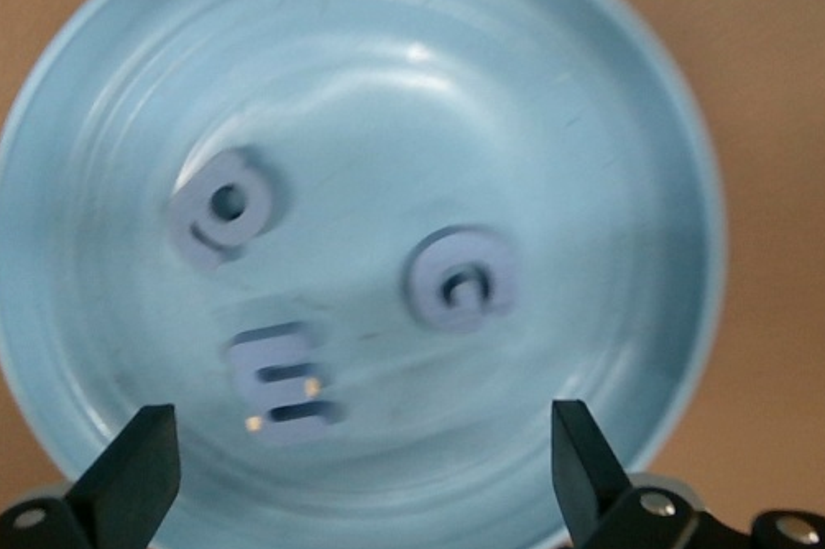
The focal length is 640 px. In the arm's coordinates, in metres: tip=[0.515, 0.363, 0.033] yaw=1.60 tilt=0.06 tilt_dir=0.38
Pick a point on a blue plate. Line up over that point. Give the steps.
Blue plate: at (649, 114)
Going straight down, the gripper lands at: (368, 357)
Offset right in the image: about 0.079 m
Offset up in the image: about 0.074 m
Image right, in the arm's axes = (cos(yaw), sin(yaw)) = (cos(1.60), sin(1.60)) = (-0.029, 1.000)
Image up, in the arm's axes = (-sin(yaw), cos(yaw)) = (-1.000, -0.029)
Move = offset right * image right + offset up * image up = 0.079 * (-0.029, 1.000) + 0.074 * (-1.000, -0.029) = (-0.076, 0.077) m
Goal = tip + move = (0.515, 0.363) + (-0.076, 0.077) = (0.439, 0.440) m
Length of the move = sqrt((-0.076)^2 + 0.077^2) = 0.108 m
Lined up before moving (within 0.02 m)? 0.108 >= 0.02, so no
